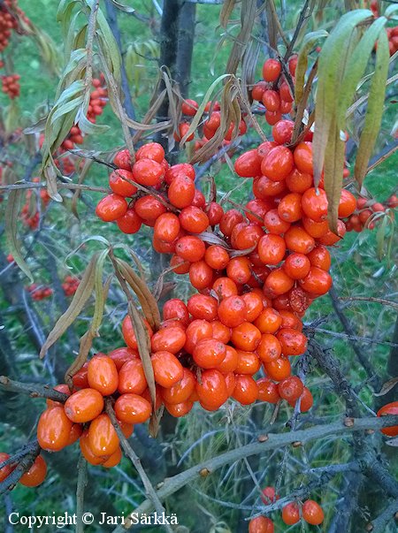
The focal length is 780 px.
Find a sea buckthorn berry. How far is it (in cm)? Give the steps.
Pixel: (53, 429)
Edges: (50, 451), (56, 407)
Size in the image = sqrt((56 - 50)**2 + (451 - 407)**2) = 44 px
True size ~ 1.1 cm
Depth = focal length * true size / size in the image = 780 * 1.1 / 44 = 19.5 cm
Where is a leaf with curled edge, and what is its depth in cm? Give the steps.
Pixel: (332, 84)
Edges: (316, 183), (349, 11)
Size in the image = sqrt((349 - 316)**2 + (183 - 11)**2) = 175 px
True size ~ 3.9 cm
Depth = focal length * true size / size in the image = 780 * 3.9 / 175 = 17.4 cm
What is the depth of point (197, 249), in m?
0.228
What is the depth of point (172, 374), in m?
0.204
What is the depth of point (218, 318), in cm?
22.4
